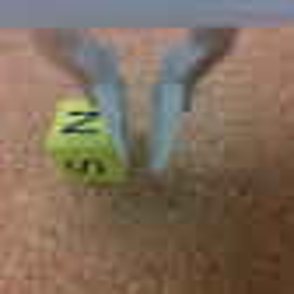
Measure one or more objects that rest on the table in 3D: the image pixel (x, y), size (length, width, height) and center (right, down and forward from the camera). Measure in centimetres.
yellow letter cube: [78, 145], [3.5, 3.4, 3.4], [-3.0, -0.3, 20.5] cm

